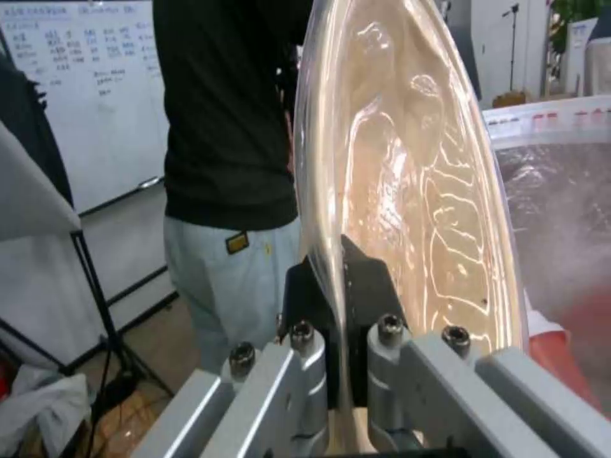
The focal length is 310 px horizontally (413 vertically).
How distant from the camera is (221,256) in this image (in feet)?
2.265

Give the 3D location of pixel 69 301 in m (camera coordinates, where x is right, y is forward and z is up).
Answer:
(-1.695, 2.220, -0.365)

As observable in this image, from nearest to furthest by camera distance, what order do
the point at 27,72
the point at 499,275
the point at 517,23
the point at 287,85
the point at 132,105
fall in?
the point at 499,275 → the point at 287,85 → the point at 27,72 → the point at 132,105 → the point at 517,23

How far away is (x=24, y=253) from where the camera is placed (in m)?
2.009

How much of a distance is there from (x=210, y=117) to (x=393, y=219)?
21.54 inches

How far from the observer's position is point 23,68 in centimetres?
169.1

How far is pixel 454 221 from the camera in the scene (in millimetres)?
187

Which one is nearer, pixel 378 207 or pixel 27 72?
pixel 378 207

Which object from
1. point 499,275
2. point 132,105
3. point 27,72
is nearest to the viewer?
point 499,275

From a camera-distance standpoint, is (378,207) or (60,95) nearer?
(378,207)

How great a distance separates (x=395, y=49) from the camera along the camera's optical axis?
7.10 inches

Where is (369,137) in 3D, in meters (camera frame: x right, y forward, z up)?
(0.039, 0.185, 0.043)

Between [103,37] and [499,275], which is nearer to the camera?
[499,275]

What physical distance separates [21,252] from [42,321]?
1.263ft

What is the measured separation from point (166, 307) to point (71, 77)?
1.415 metres

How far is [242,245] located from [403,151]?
0.547 meters

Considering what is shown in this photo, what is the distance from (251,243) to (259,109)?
0.729 ft

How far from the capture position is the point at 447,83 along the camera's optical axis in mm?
188

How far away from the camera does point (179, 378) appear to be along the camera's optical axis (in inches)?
76.89

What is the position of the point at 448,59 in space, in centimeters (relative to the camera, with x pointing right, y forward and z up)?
(8.7, 18.6, 7.9)

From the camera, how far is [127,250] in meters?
2.393

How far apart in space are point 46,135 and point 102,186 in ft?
3.166

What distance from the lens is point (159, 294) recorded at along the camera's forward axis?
2.603 metres
